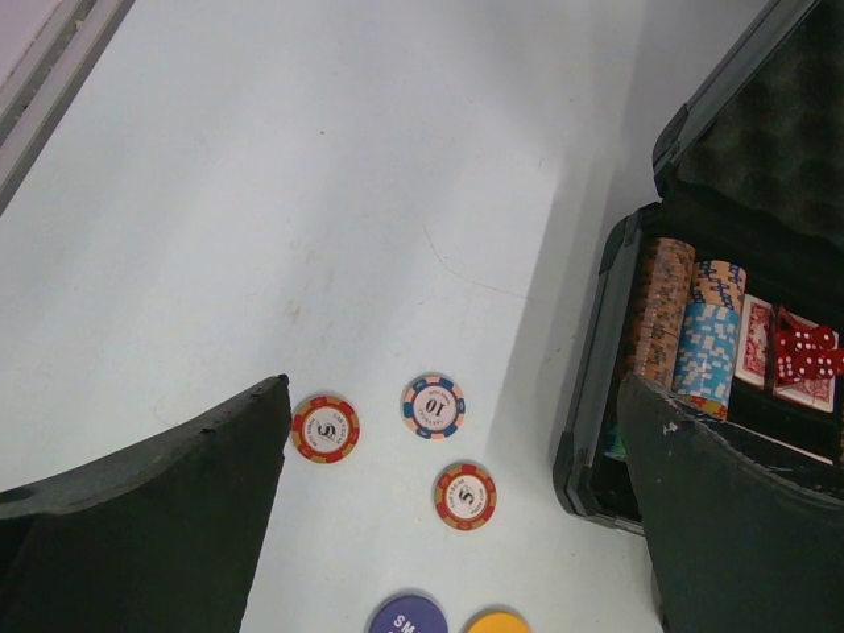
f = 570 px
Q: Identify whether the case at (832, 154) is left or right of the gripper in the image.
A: Right
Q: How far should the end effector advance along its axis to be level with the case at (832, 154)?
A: About 227 millimetres
